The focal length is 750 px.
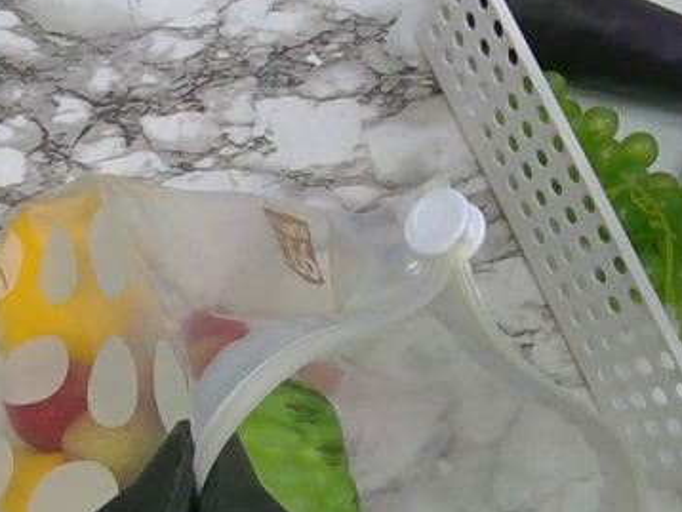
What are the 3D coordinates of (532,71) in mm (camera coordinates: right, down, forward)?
(80, -77, 340)

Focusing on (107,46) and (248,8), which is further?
(248,8)

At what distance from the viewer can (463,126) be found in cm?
41.7

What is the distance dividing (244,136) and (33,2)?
0.428 ft

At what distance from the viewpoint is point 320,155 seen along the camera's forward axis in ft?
1.311

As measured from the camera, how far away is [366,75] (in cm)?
41.9

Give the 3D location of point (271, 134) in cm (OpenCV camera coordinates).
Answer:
(-3.7, -6.3, 39.6)

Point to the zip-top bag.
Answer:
(199, 337)

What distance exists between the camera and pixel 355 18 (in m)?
0.428

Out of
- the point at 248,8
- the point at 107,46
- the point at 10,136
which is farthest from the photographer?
the point at 248,8

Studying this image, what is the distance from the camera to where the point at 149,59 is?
0.392 metres

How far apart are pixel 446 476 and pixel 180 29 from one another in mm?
268

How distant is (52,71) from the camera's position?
1.239 ft

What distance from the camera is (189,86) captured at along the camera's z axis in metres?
0.393

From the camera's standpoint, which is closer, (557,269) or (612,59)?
(557,269)

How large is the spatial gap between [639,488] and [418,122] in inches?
8.60

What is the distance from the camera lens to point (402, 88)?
422 millimetres

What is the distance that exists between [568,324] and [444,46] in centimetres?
15.4
